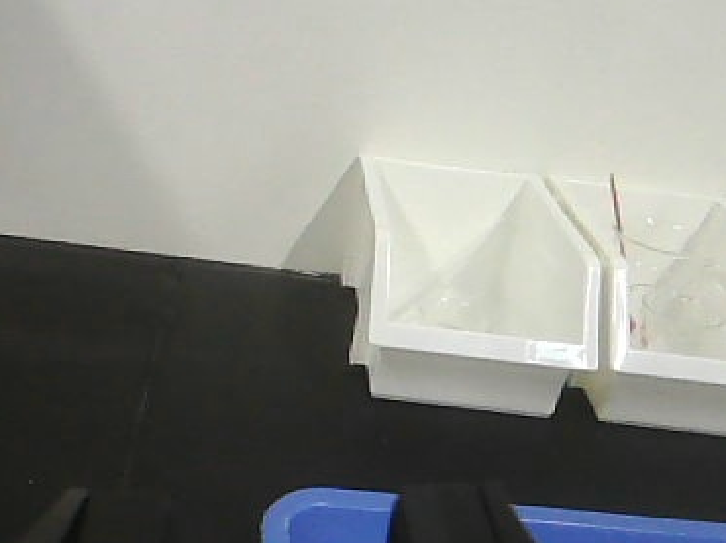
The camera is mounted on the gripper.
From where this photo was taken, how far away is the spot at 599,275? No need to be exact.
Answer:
26 inches
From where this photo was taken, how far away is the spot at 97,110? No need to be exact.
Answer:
31 inches
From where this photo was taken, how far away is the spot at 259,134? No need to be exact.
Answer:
32 inches
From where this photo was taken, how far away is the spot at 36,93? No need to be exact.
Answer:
30 inches
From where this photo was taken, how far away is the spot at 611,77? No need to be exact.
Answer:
32 inches
